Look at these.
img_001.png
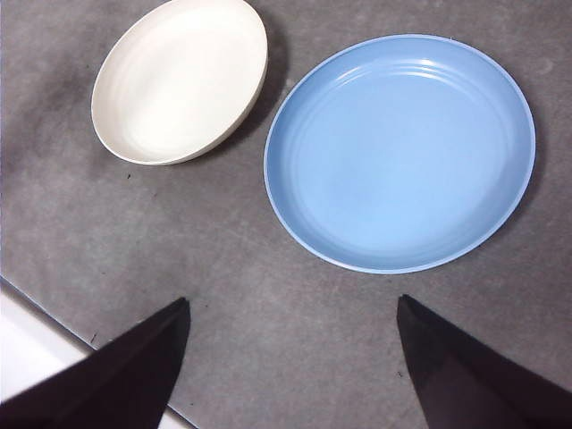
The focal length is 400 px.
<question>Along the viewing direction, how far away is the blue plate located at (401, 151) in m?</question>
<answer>0.325</answer>
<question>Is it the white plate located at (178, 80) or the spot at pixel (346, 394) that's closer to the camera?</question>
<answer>spot at pixel (346, 394)</answer>
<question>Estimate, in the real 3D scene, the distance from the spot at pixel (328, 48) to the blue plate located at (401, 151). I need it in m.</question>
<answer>0.138</answer>
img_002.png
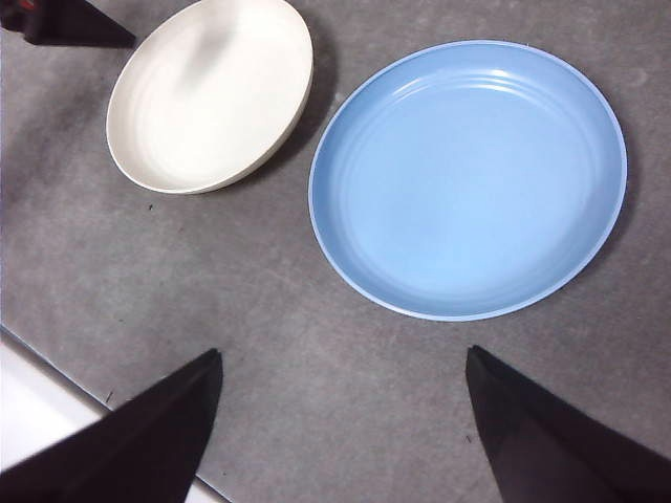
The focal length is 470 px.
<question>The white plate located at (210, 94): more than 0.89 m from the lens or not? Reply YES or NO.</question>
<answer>NO</answer>
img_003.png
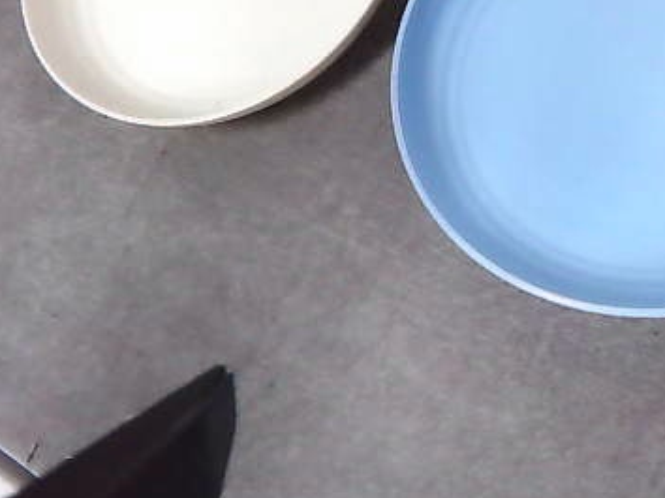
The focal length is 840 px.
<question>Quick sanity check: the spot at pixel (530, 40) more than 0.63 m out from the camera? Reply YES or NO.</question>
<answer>NO</answer>
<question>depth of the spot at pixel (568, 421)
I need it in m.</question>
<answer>0.296</answer>
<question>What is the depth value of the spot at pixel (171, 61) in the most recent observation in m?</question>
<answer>0.409</answer>
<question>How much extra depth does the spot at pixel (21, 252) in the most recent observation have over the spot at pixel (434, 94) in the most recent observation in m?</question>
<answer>0.092</answer>
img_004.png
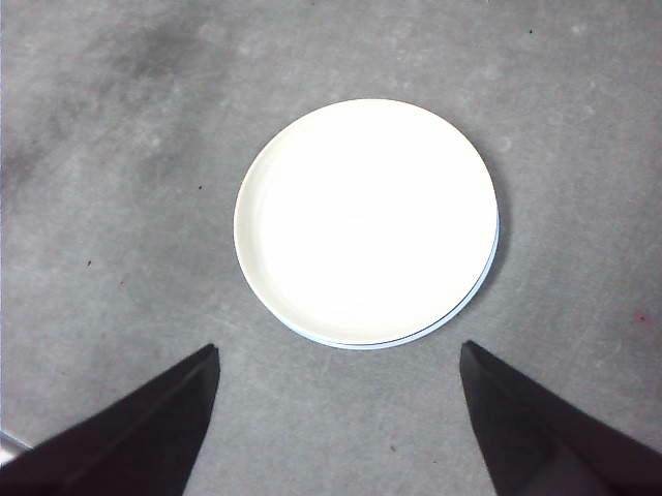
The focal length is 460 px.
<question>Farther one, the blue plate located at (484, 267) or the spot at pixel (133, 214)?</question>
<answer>spot at pixel (133, 214)</answer>
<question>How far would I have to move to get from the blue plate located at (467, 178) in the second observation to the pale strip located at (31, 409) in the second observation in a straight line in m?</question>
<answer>0.382</answer>
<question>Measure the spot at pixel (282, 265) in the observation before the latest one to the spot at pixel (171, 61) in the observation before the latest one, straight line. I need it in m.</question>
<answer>0.119</answer>
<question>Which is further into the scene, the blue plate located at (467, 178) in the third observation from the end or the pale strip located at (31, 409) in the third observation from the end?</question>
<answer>pale strip</answer>
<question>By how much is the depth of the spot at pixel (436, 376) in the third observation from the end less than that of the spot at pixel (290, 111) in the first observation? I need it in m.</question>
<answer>0.053</answer>
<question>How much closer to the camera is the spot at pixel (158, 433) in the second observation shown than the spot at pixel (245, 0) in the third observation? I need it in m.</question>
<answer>0.316</answer>
